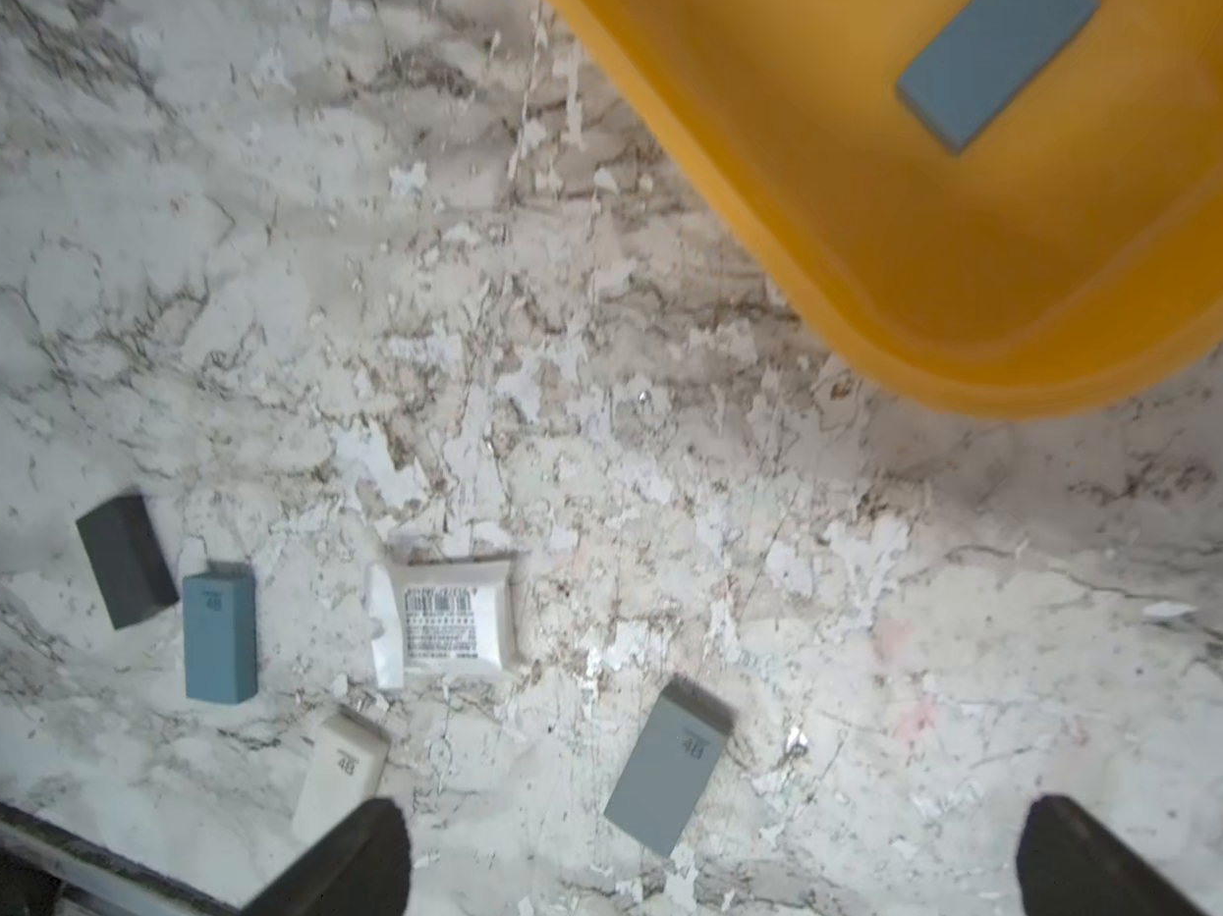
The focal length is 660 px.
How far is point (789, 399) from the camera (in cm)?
20.1
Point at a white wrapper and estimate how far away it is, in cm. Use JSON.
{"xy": [443, 624], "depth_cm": 22.2}
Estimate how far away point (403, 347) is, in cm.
23.1
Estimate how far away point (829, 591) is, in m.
0.20
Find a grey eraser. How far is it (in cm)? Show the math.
Pixel: (669, 767)
Edge pixels: (632, 747), (707, 784)
Size in pixels = sqrt((707 - 632)^2 + (784 - 747)^2) = 84 px
Real size: about 2.6 cm
Depth = focal length * real size / size in pixels = 660 * 2.6 / 84 = 20.4 cm
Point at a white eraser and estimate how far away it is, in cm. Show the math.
Pixel: (342, 772)
Edge pixels: (308, 770), (378, 788)
Size in pixels = sqrt((378 - 308)^2 + (788 - 770)^2) = 72 px
Real size: about 2.7 cm
Depth = focal length * real size / size in pixels = 660 * 2.7 / 72 = 24.8 cm
